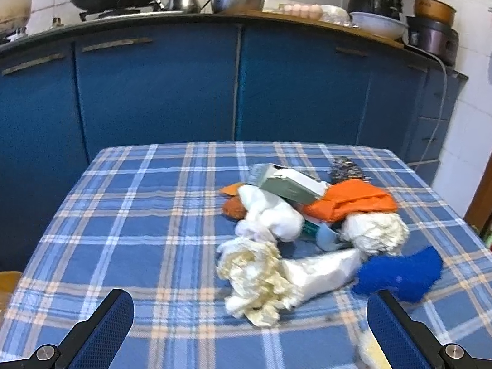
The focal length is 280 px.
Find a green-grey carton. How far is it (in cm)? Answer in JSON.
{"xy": [291, 182], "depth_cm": 25.2}
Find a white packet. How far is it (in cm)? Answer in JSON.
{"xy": [323, 273], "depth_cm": 22.1}
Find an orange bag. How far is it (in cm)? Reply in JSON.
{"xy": [350, 202], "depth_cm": 26.1}
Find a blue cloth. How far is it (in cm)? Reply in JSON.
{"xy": [400, 273], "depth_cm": 20.8}
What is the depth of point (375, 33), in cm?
74.8
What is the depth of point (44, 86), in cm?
42.5
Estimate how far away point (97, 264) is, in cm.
23.9
